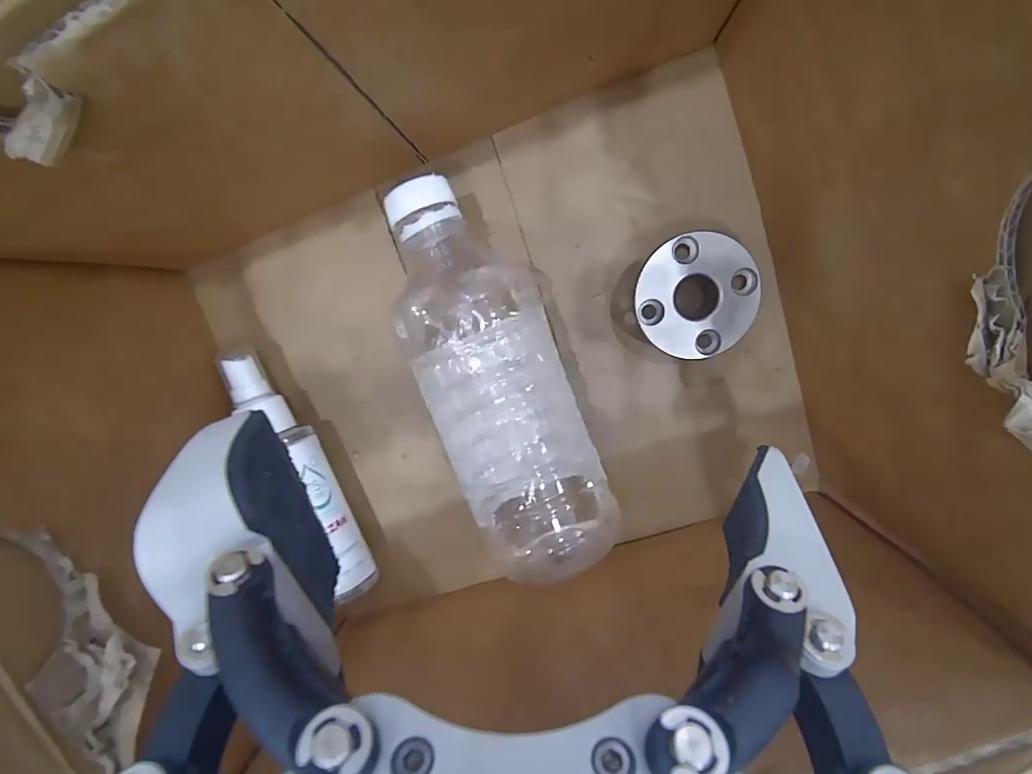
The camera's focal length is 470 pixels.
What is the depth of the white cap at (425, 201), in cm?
20.8
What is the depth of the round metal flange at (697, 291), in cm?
21.7
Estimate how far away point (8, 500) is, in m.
0.15
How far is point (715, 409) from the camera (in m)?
0.25
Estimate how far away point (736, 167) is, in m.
0.23
